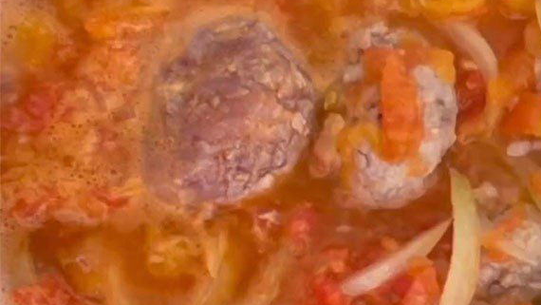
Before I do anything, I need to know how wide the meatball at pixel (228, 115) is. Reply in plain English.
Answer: Measured across, the meatball at pixel (228, 115) comes to 4.2 cm.
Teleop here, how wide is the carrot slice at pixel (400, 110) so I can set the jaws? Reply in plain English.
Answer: The carrot slice at pixel (400, 110) measures 1.0 cm across.
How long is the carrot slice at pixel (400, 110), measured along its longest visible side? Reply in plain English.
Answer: The estimate for the length of the carrot slice at pixel (400, 110) is 2.8 cm.
